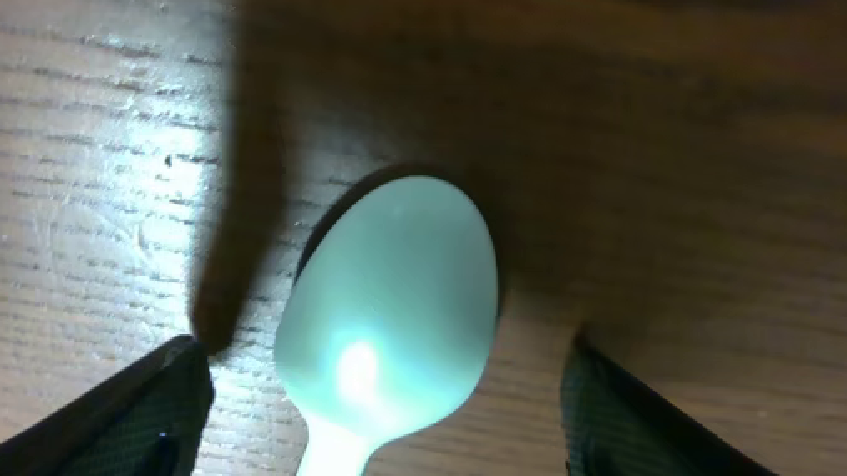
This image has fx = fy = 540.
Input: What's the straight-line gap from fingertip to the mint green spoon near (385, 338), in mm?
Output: 17 mm.
